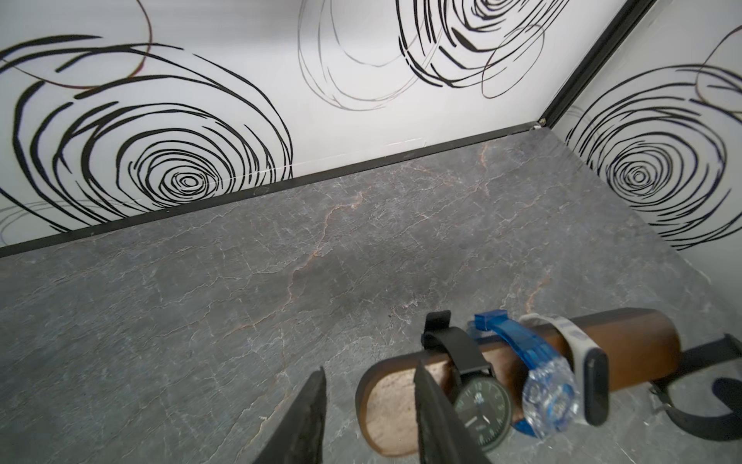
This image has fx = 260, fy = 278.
Tool tip moves 1.3 centimeters along its heading. Still short of the black-dial watch near [480, 397] afterwards?
Answer: yes
Tool tip moves 2 centimeters along its heading. Still short of the blue watch near [550, 398] afterwards?
Answer: yes
Is the blue watch near [550, 398] leftwards compared to the claw?
Answer: no
Work out how much the end effector should move sideways and vertically to point at the black-dial watch near [480, 397].
Answer: 6.4 centimeters right; 5.6 centimeters down
